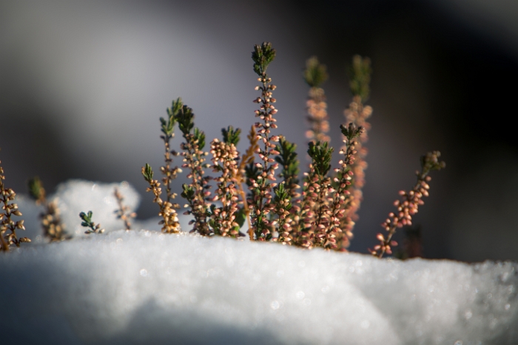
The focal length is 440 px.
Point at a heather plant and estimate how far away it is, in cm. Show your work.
Location: (274, 151)
Endpoints: (144, 175), (440, 166)
Size in pixels = sqrt((440 - 144)^2 + (175 - 166)^2) = 296 px
Actual size ≈ 13.7 cm
Distance from the camera = focal length * actual size / size in pixels = 440 * 13.7 / 296 = 20.4 cm
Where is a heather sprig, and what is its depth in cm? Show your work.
Location: (269, 147)
Endpoints: (262, 240), (265, 42)
Size in pixels = sqrt((265 - 262)^2 + (240 - 42)^2) = 198 px
Actual size ≈ 8.9 cm
Distance from the camera = focal length * actual size / size in pixels = 440 * 8.9 / 198 = 19.8 cm
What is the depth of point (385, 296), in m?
0.157
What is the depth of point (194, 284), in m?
0.153
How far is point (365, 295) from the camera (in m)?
0.157
